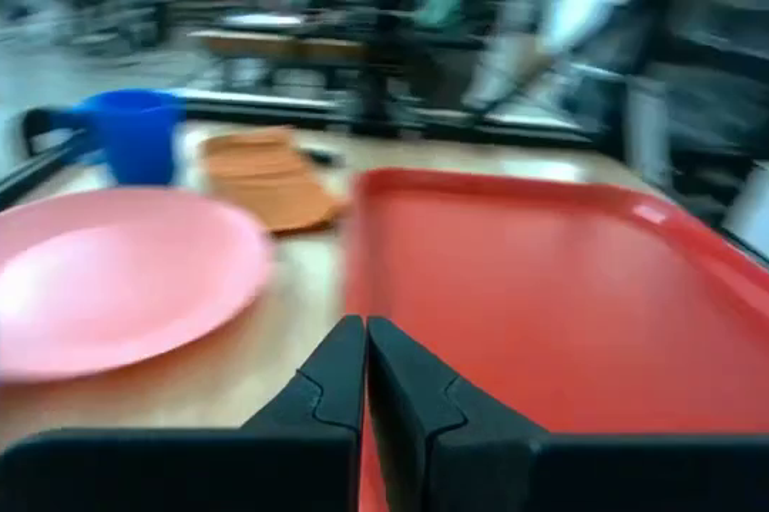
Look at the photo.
Input: To drop the plate at (116,269) out of the shot soonest, which way should the camera pan, left or right?
Output: right
Input: Relative to the plate at (116,269), is the camera's pointing error a leftward one?
Output: no
